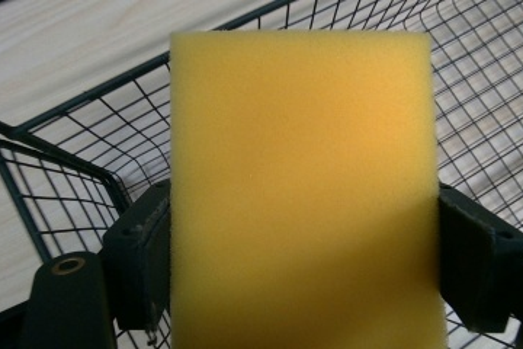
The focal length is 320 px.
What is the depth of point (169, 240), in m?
0.08
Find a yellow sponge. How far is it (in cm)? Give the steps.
Location: (305, 163)
Endpoints: (172, 190), (436, 190)
Span in pixels = 436 − 172 = 264 px
Actual span ≈ 6.4 cm
Distance = focal length × actual span / span in pixels = 320 × 6.4 / 264 = 7.8 cm
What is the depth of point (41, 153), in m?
0.12
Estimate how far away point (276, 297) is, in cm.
7.3
